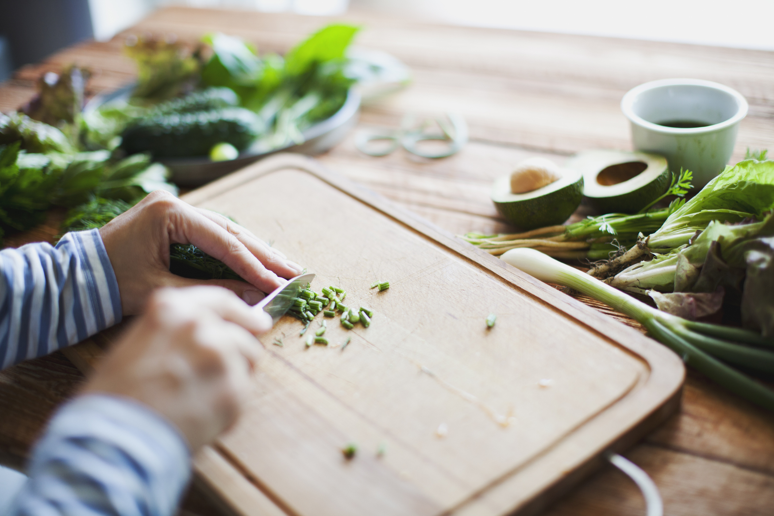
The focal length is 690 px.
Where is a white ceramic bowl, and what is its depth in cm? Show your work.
Pixel: (686, 108)
Edges: (621, 100), (735, 141)
Apparent span = sqrt((735 - 621)^2 + (141 - 100)^2) = 121 px
True span ≈ 9.4 cm
Distance = focal length * true span / apparent span = 690 * 9.4 / 121 = 53.6 cm
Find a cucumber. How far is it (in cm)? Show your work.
Pixel: (193, 132)
Edges: (122, 143), (262, 124)
Apparent span = sqrt((262 - 122)^2 + (143 - 124)^2) = 141 px
True span ≈ 13.5 cm
Distance = focal length * true span / apparent span = 690 * 13.5 / 141 = 66.1 cm
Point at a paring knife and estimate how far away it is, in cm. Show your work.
Pixel: (284, 297)
Edges: (266, 312), (312, 274)
Apparent span = sqrt((312 - 266)^2 + (312 - 274)^2) = 60 px
True span ≈ 4.0 cm
Distance = focal length * true span / apparent span = 690 * 4.0 / 60 = 46.0 cm
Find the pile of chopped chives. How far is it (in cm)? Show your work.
Pixel: (328, 310)
Edges: (289, 314), (388, 287)
Apparent span = sqrt((388 - 289)^2 + (314 - 287)^2) = 103 px
True span ≈ 7.0 cm
Distance = focal length * true span / apparent span = 690 * 7.0 / 103 = 46.9 cm
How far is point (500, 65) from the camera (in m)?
0.809
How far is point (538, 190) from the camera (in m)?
0.531
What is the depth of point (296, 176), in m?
0.611
